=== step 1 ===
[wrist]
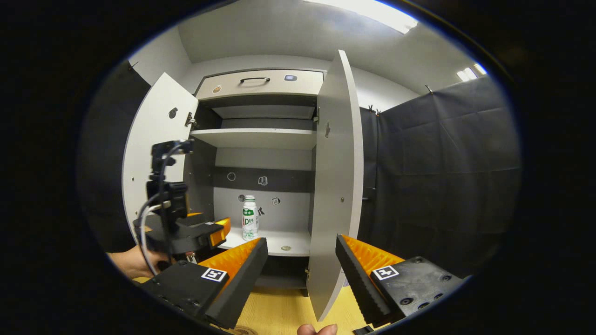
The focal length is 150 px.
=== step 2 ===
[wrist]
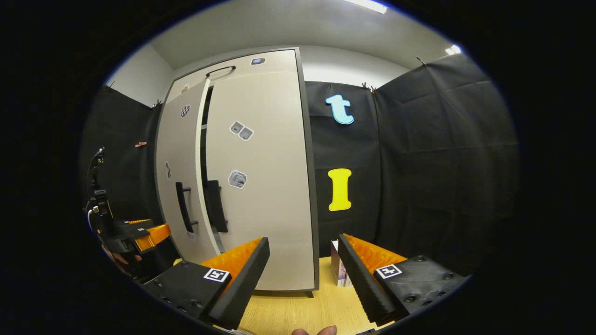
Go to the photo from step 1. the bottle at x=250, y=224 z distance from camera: 0.480 meters.
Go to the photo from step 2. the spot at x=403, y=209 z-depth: 0.732 meters.
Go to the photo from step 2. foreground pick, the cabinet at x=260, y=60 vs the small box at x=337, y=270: The cabinet.
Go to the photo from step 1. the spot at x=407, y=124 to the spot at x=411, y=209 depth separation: 0.117 meters.
